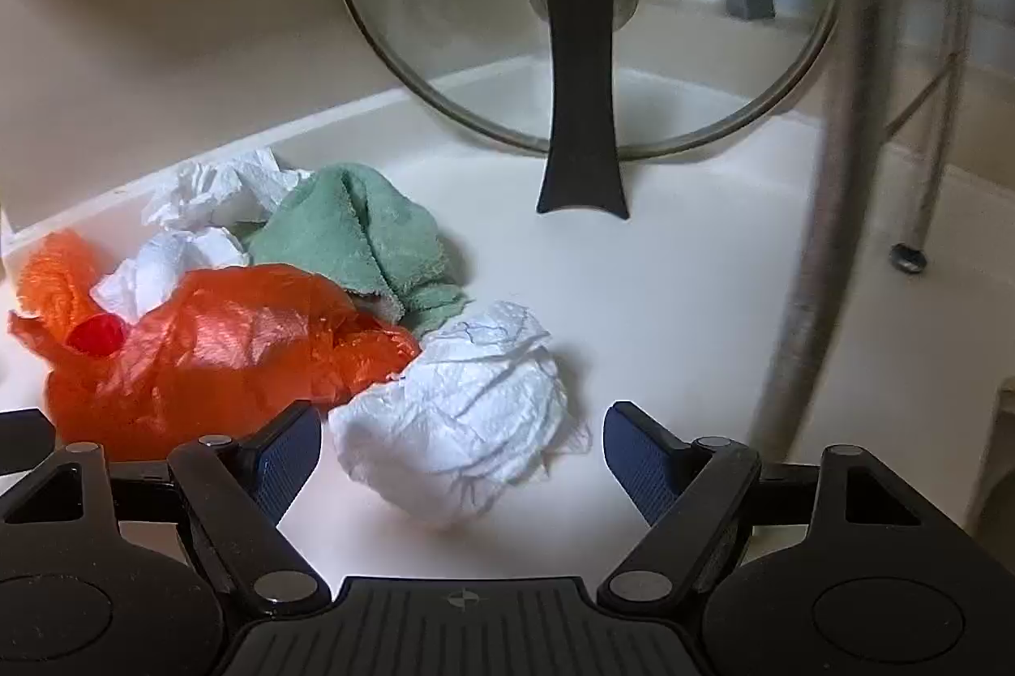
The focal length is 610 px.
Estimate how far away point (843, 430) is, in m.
0.210
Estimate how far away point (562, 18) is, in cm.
30.9
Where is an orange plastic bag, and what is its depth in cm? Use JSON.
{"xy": [220, 345], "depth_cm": 20.9}
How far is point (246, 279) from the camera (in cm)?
22.7
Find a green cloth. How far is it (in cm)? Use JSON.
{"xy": [374, 241], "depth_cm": 29.6}
